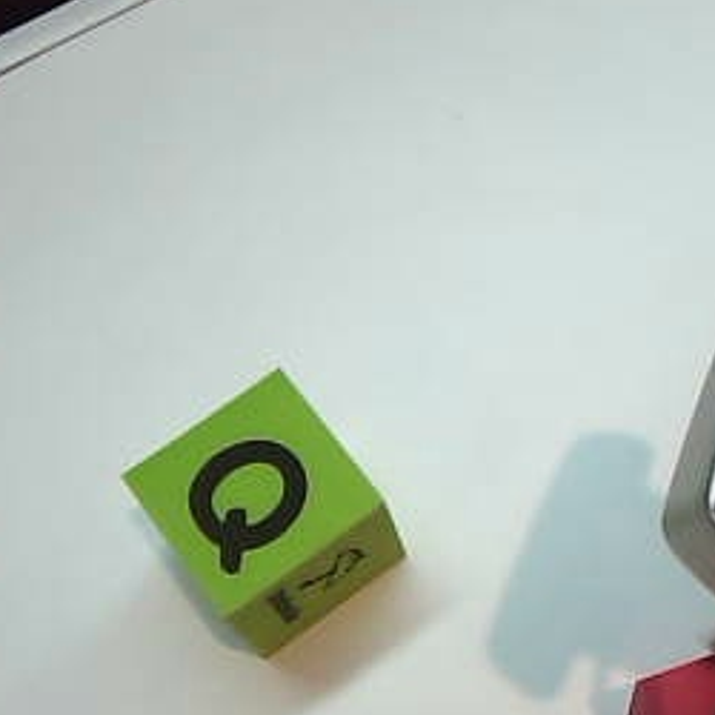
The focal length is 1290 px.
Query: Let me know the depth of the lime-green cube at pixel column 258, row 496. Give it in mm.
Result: Approximately 344mm
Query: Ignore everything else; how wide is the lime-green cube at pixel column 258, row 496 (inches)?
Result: Approximately 2.0in
